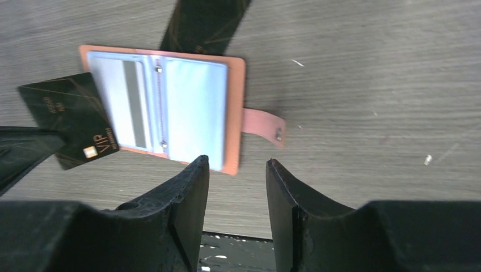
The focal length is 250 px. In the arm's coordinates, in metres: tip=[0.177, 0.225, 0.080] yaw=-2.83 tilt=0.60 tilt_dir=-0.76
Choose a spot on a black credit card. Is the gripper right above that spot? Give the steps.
Black credit card: at (62, 99)
Where the gripper would land: (261, 131)
Offset right in the image ≈ -0.170 m
Offset up in the image ≈ 0.023 m
Image right, in the arm's axes = (cos(yaw), sin(yaw)) = (cos(-2.83), sin(-2.83)) = (-0.952, -0.307)
Image up, in the arm's axes = (-sin(yaw), cos(yaw)) = (0.307, -0.952)
Move = offset right × image right + offset up × image up = -0.170 × (-0.952, -0.307) + 0.023 × (0.307, -0.952) = (0.169, 0.030) m
Target = tip + move = (0.177, 0.225) + (0.169, 0.030) = (0.346, 0.255) m
Length of the move = √(0.169² + 0.030²) = 0.172 m
Lined up (within 0.02 m)? 0.172 ≥ 0.02, so no
